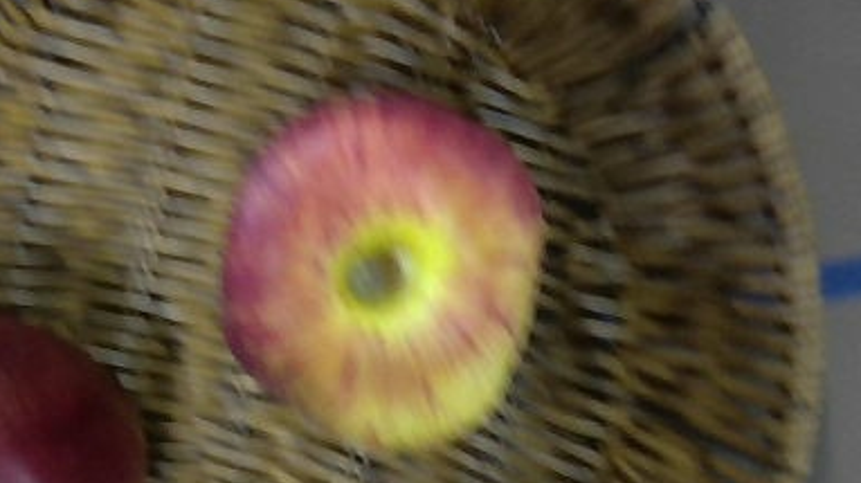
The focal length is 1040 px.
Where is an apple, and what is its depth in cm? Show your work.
Location: (387, 225)
Opposite edges: (339, 437), (423, 99)
Span in the image = √((423 − 339)² + (437 − 99)²) = 348 px
Physical span ≈ 6.9 cm
Distance from the camera = focal length × physical span / span in the image = 1040 × 6.9 / 348 = 20.6 cm
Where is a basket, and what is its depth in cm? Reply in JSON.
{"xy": [23, 57], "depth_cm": 24.9}
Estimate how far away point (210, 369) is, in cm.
26.9
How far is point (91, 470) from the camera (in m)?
0.219
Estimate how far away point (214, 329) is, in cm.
26.7
